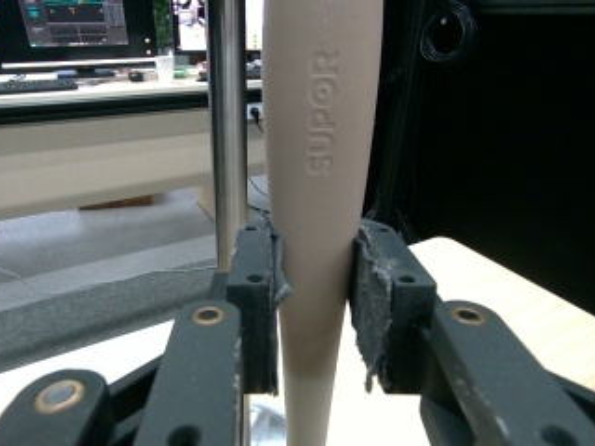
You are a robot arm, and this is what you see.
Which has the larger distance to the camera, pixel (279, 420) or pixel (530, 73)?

pixel (530, 73)

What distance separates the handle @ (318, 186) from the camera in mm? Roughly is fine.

90

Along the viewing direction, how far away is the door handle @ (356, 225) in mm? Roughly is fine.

No door handle in this image

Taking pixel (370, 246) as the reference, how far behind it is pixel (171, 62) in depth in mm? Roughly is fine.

1421

